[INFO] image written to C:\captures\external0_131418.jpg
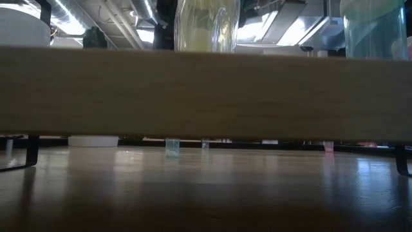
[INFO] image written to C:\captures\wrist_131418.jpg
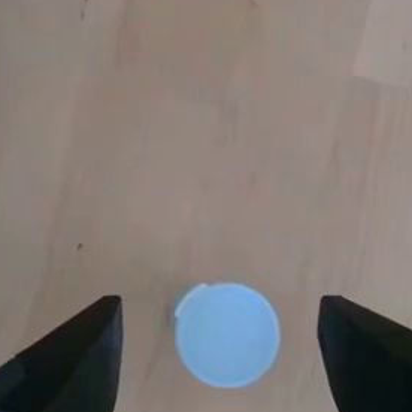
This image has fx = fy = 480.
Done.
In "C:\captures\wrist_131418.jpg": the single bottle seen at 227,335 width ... 2.6 centimetres
